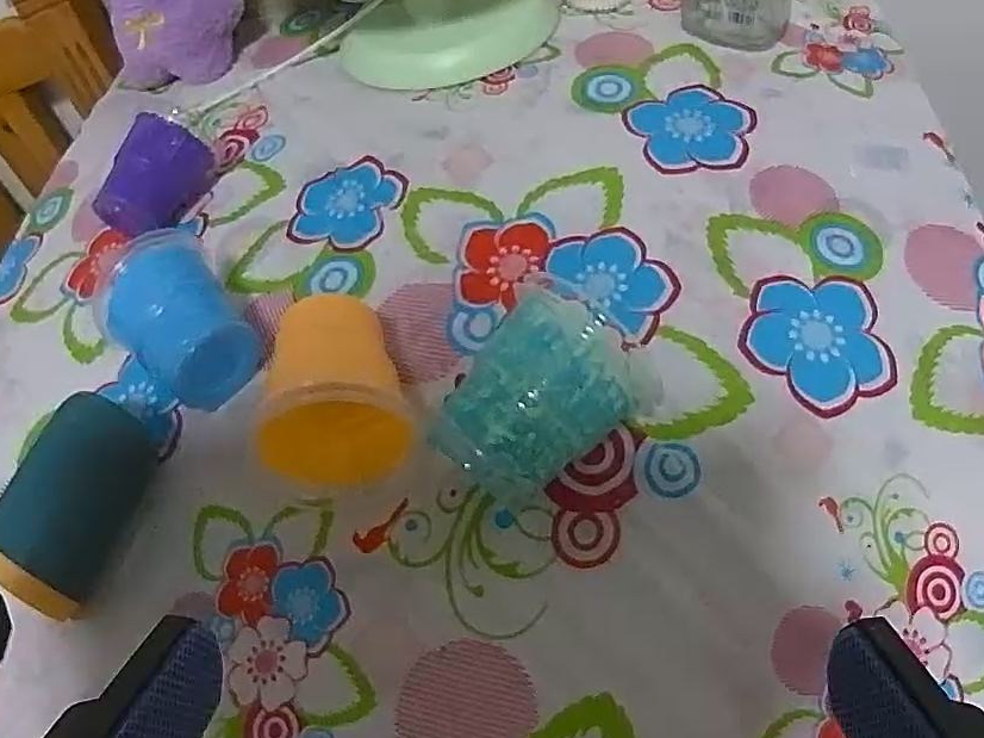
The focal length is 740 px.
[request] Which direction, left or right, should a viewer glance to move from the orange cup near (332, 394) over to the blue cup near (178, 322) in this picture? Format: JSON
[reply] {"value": "left"}
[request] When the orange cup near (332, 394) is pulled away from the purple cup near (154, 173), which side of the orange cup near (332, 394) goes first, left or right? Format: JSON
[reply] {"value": "right"}
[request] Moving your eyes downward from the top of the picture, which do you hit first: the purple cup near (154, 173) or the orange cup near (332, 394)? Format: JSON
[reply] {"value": "the purple cup"}
